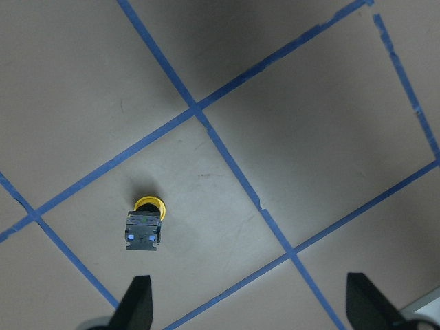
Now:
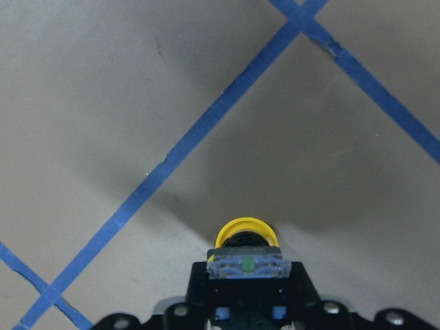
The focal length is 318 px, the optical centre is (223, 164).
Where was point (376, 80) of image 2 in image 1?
[226, 145]
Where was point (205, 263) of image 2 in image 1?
[126, 217]
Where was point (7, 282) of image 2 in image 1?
[8, 204]
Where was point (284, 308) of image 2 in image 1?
[154, 236]
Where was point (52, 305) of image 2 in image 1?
[34, 221]
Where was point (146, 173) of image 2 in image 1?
[102, 163]
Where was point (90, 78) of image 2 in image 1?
[81, 108]
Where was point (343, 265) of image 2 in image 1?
[192, 227]
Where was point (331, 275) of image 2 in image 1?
[186, 230]
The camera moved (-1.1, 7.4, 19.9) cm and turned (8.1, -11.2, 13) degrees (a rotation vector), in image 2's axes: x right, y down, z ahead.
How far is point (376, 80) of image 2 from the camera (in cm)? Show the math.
In image 1: (226, 145)
Lens distortion: small
Without the rotation = (226, 145) rotated by (-8.1, 11.2, -13) degrees = (289, 183)
Shift in y = 183 - 80 = 103 px
Pixels from centre = 183 - 164 = 19 px
Depth = (focal length * move down - pixels from centre * move ahead) / shift = (318 * 7.4 - 19 * 19.9) / 103 = (2353.2 - 378.1) / 103 = 1975.1 / 103 = 19.2 cm
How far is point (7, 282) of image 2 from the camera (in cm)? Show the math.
In image 1: (8, 204)
Lens distortion: small
Without the rotation = (8, 204) rotated by (-8.1, 11.2, -13) degrees = (101, 282)
Shift in x = 101 - 7 = 94 px
Pixels from centre = 101 - 223 = -122 px
Depth = (focal length * move right - pixels from centre * move ahead) / shift = (318 * (-1.1) - (-122) * 19.9) / 94 = (-349.8 - (-2427.8)) / 94 = 2078 / 94 = 22.1 cm
